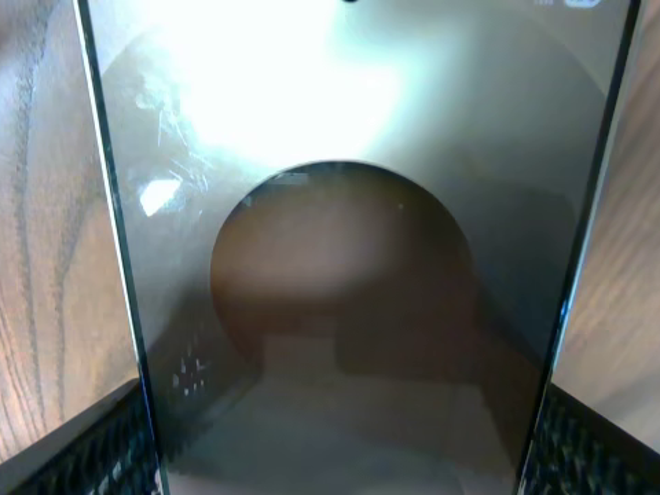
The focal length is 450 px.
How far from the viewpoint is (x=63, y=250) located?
21.3cm

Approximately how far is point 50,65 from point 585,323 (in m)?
0.323

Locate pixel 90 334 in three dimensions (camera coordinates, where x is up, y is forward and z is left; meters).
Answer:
(-0.047, 0.242, 0.127)

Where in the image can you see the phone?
(345, 261)

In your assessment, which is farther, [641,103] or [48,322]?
[48,322]

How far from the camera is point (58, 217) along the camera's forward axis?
20.4 cm

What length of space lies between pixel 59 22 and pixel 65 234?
91mm

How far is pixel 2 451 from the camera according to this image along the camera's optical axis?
28.0cm

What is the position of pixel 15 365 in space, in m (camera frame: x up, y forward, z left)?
(-0.064, 0.246, 0.170)

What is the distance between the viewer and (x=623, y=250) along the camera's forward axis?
10.22 inches

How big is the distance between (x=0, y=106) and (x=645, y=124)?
0.949 ft

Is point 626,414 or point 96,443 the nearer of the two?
point 96,443

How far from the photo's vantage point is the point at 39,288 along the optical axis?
0.731ft

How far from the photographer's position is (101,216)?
8.13 inches

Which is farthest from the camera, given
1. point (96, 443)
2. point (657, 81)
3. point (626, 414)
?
point (626, 414)

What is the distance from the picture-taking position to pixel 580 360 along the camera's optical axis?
312mm

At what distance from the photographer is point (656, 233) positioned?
10.07 inches

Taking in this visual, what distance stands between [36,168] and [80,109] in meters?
0.034
